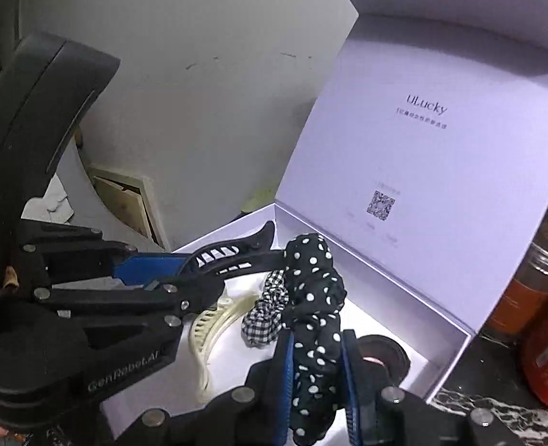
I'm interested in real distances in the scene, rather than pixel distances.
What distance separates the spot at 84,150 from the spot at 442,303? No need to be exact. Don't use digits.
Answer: one hundred eighteen centimetres
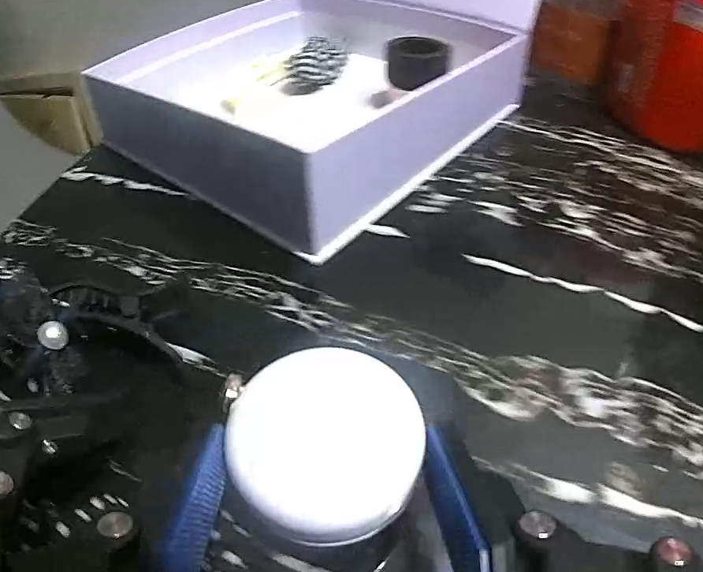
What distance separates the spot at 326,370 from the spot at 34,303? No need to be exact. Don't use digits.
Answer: thirteen centimetres
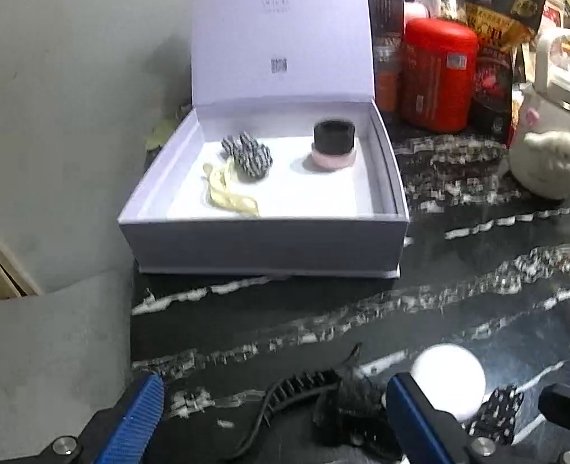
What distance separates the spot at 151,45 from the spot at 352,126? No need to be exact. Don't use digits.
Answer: thirty-six centimetres
